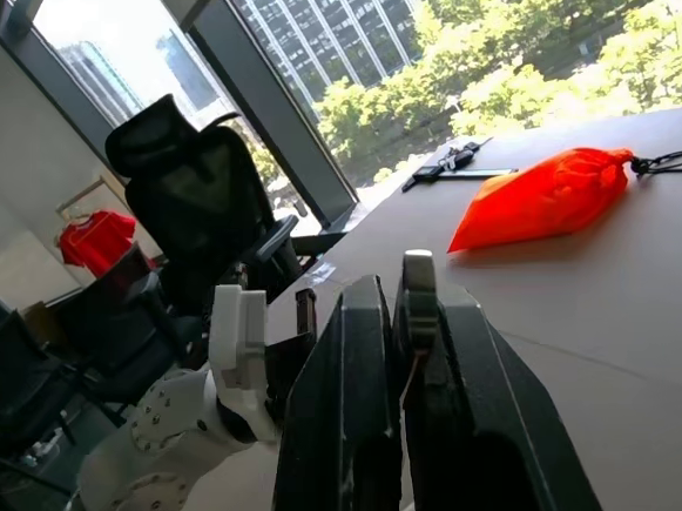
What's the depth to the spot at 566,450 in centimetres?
6.0 cm
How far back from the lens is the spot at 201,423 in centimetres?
28.9 cm
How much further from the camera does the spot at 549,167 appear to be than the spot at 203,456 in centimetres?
17.6 cm
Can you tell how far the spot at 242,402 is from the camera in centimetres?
26.4 cm
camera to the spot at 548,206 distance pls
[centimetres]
47.1 cm
